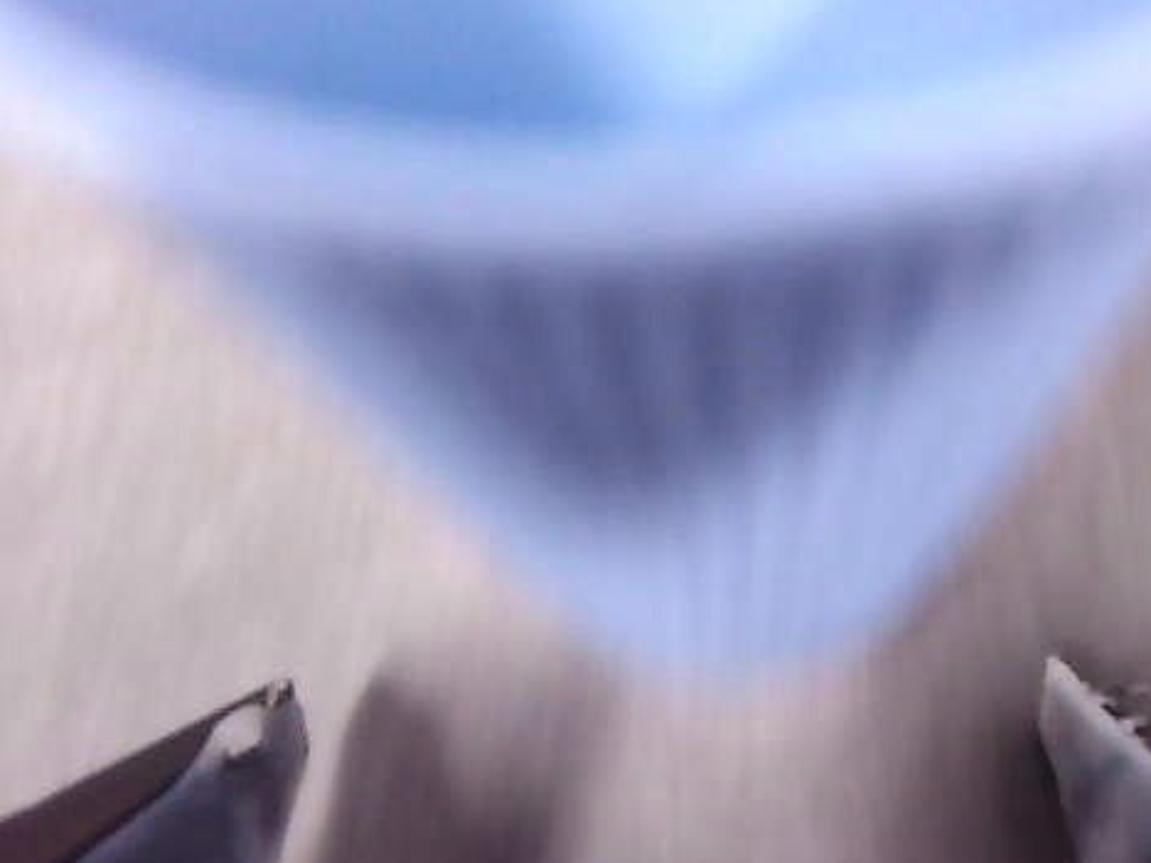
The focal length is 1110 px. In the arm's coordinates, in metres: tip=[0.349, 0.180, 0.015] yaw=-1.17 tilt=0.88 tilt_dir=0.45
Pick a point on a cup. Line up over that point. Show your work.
Cup: at (692, 406)
Going straight down, the gripper lands at: (686, 720)
Offset right in the picture ≈ 0.003 m
Offset up in the picture ≈ 0.017 m
Picture right, in the arm's axes = (cos(yaw), sin(yaw)) = (cos(-1.17), sin(-1.17)) = (0.390, -0.921)
Picture up, in the arm's axes = (-sin(yaw), cos(yaw)) = (0.921, 0.390)
Move = offset right × picture right + offset up × picture up = 0.003 × (0.390, -0.921) + 0.017 × (0.921, 0.390) = (0.017, 0.004) m
New position = tip + move = (0.349, 0.180) + (0.017, 0.004) = (0.366, 0.184) m
Distance to move = √(0.017² + 0.004²) = 0.017 m
Lined up before moving (within 0.02 m)? 0.017 < 0.02, so yes
